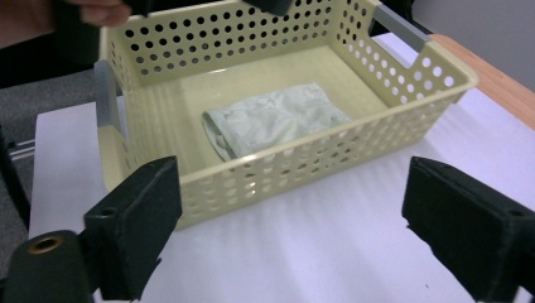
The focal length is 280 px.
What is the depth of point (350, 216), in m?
0.24
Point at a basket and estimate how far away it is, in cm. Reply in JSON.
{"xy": [197, 57], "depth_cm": 33.0}
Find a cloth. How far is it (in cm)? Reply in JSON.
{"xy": [275, 116], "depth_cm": 26.9}
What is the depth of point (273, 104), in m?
0.29
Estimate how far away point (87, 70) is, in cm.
129.0
